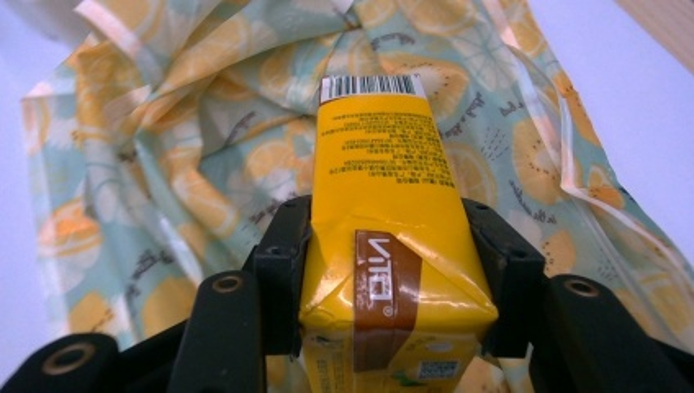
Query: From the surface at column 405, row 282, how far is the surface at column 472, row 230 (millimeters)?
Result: 25 mm.
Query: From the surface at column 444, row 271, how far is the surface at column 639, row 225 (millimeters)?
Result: 133 mm.
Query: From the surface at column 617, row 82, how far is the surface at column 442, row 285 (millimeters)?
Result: 243 mm.
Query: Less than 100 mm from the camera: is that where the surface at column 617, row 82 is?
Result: Nope.
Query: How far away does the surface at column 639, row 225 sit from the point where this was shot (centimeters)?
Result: 15.2 cm.
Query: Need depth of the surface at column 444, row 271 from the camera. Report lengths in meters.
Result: 0.073 m.
